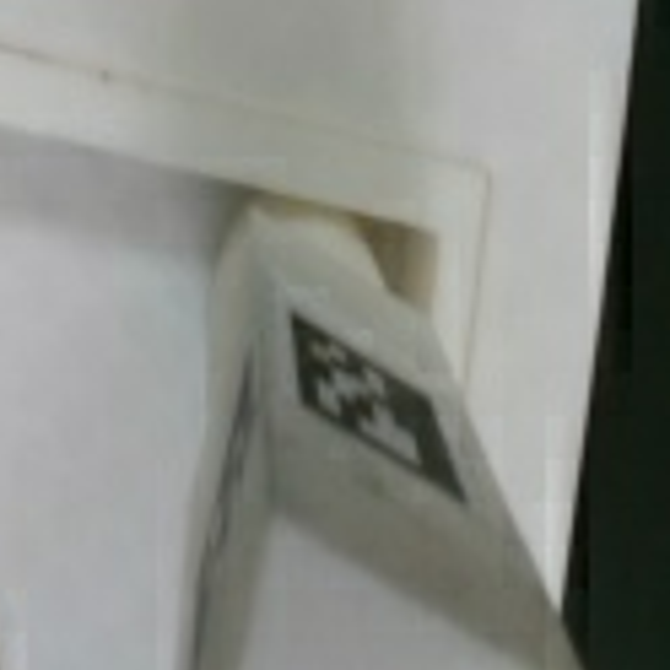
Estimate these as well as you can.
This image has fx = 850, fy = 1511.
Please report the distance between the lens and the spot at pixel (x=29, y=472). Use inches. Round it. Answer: 7 in.
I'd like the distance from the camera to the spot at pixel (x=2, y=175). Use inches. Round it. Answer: 6 in.
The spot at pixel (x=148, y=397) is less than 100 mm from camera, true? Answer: No.
